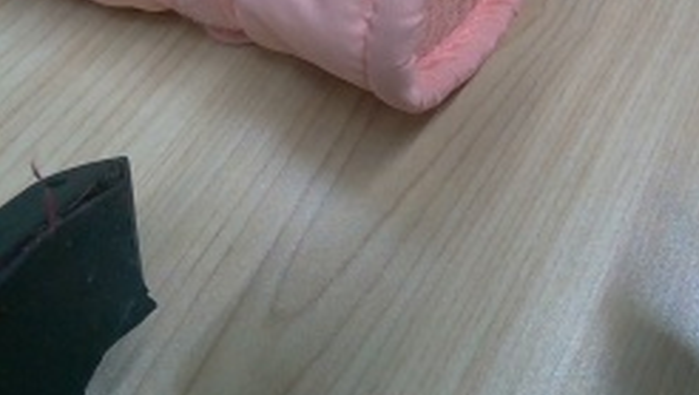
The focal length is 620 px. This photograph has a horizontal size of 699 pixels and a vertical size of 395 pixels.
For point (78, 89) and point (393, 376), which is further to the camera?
point (78, 89)

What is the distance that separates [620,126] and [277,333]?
7.9 centimetres

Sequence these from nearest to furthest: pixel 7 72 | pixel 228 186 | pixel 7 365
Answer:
pixel 7 365, pixel 228 186, pixel 7 72

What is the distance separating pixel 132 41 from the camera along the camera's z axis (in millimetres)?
147

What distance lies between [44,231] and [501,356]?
0.072 m

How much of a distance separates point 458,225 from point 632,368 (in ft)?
0.123

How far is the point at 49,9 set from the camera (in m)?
0.155

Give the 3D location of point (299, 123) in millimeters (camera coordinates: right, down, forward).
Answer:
(-10, -16, 131)

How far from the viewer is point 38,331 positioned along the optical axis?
6.8 centimetres

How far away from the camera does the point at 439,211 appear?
0.385 feet

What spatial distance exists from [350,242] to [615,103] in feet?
0.204

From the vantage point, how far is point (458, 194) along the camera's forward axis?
11.9cm

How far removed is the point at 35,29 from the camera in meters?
0.152

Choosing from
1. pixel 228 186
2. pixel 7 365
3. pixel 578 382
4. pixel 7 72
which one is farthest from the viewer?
pixel 7 72

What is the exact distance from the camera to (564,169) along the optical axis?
11.9cm

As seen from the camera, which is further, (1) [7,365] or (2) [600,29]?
(2) [600,29]

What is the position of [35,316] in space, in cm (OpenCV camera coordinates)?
(-3.3, 1.3, 6.8)

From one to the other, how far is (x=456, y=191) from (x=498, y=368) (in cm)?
3.4

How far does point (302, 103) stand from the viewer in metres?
0.133

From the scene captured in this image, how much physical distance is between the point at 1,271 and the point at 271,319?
0.054 metres

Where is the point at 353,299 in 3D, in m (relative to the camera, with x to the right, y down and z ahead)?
(0.001, 0.018, 0.111)

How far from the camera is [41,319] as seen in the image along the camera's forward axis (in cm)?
6.8
